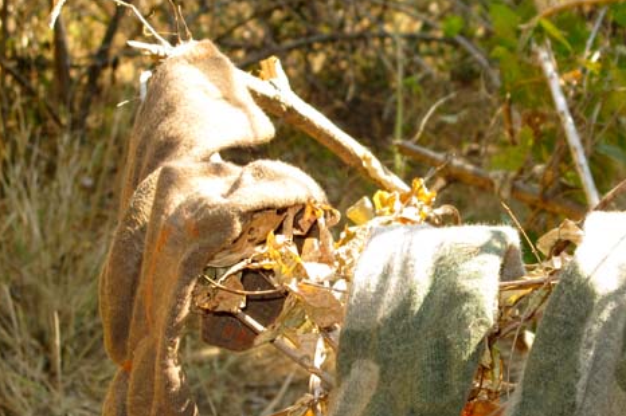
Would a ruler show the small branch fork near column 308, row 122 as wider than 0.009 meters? Yes
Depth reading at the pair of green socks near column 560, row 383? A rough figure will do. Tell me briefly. 1.2 meters or so.
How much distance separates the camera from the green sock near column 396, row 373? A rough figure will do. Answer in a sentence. It's roughly 1.2 meters from the lens.
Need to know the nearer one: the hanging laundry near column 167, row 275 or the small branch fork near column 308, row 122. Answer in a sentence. The hanging laundry is nearer.
